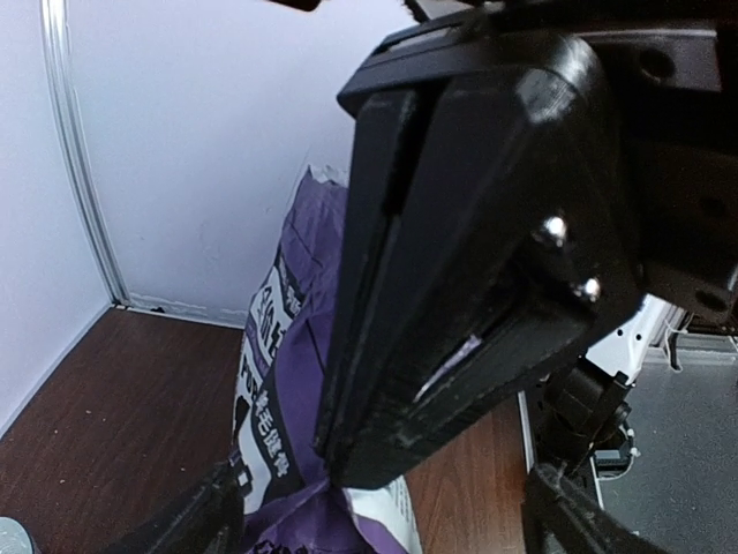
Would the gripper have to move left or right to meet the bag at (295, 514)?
left
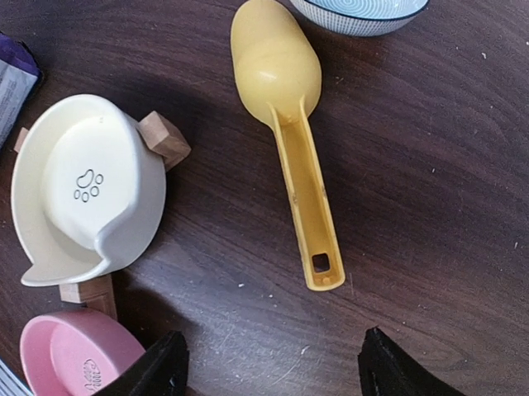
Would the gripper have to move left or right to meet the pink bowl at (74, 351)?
left
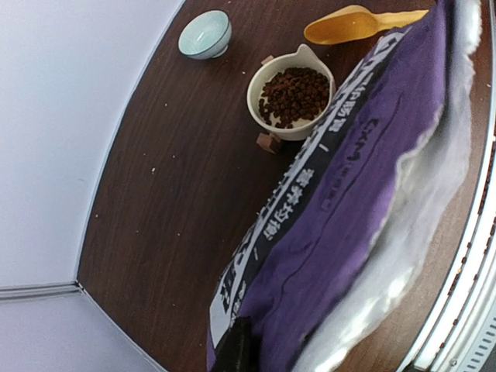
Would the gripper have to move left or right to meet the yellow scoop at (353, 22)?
right
